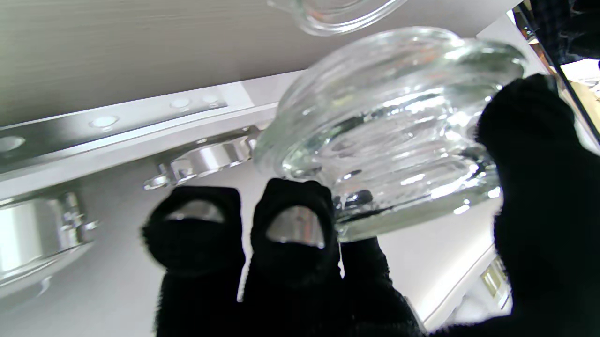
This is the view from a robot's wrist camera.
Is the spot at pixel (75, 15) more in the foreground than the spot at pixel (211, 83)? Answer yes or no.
yes
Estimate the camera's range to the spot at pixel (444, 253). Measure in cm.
approx. 44.2 cm
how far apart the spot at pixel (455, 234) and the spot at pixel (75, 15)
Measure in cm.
approx. 60.2 cm
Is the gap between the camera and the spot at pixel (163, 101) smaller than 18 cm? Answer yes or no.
no
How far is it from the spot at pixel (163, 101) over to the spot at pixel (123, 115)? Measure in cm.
approx. 5.7 cm
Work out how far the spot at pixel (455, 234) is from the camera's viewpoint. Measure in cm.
approx. 47.0 cm
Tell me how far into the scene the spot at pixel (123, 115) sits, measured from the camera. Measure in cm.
approx. 36.7 cm
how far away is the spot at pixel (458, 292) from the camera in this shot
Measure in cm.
approx. 42.0 cm
